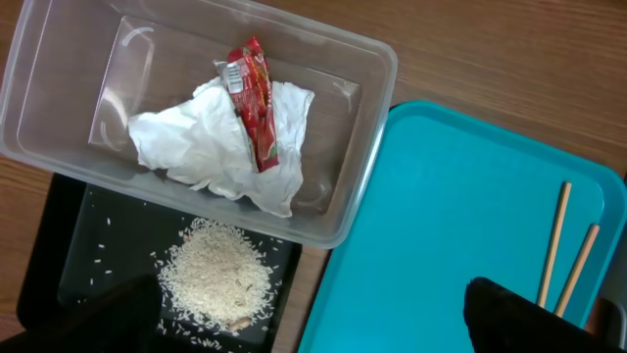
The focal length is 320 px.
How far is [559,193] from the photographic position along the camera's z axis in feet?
1.227

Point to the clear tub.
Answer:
[372, 147]

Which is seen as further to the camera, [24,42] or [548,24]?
[548,24]

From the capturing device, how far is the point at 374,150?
0.274 metres

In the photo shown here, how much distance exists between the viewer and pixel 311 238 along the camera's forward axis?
27.8 cm

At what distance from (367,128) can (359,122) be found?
0.076 m

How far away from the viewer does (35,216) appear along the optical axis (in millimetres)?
366

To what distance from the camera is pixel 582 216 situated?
0.375 meters

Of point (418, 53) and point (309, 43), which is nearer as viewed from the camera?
point (309, 43)

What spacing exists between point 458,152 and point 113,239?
415 millimetres

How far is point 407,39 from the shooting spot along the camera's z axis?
0.369 meters

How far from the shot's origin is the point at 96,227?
14.41 inches

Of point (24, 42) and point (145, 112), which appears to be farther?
point (145, 112)

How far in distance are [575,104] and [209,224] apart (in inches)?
17.90

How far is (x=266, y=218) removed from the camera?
0.985 feet

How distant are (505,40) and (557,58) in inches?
2.64

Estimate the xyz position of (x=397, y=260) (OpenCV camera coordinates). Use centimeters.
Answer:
(9.7, 9.7, 37.5)

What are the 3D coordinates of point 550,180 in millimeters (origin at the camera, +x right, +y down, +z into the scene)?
(278, 4, 373)
